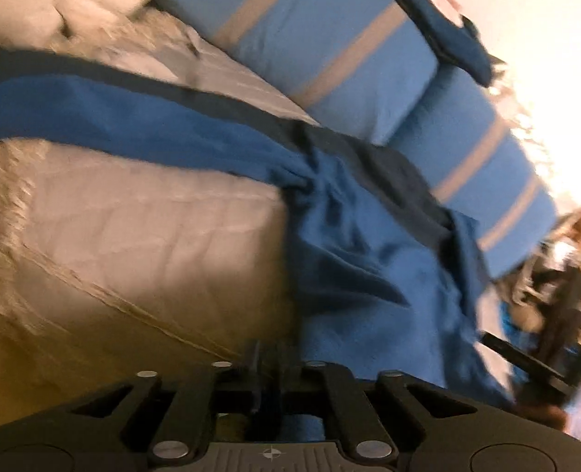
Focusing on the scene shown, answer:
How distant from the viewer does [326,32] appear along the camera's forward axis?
1.823 feet

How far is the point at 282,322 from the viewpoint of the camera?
0.329m

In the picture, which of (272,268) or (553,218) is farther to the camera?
(553,218)

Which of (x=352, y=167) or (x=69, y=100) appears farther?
(x=352, y=167)

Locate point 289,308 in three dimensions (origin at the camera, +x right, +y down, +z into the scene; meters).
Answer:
(-0.001, 0.074, 0.344)

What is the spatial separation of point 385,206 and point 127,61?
47.6cm

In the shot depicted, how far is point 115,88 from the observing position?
0.303 metres

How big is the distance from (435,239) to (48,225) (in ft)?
2.133

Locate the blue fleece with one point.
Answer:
(366, 257)

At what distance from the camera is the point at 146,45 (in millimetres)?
441

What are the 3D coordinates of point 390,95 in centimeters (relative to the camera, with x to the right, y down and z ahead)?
(20.4, -29.0, 64.4)

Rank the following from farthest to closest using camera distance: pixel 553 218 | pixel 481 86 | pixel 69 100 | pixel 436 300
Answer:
pixel 553 218 > pixel 481 86 > pixel 436 300 > pixel 69 100

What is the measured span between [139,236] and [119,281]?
4.8 centimetres

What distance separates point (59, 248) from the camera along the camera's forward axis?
0.759 ft

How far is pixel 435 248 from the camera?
658mm

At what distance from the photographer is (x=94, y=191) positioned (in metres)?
0.273

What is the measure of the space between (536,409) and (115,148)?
564 mm

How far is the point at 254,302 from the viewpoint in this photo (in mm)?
326
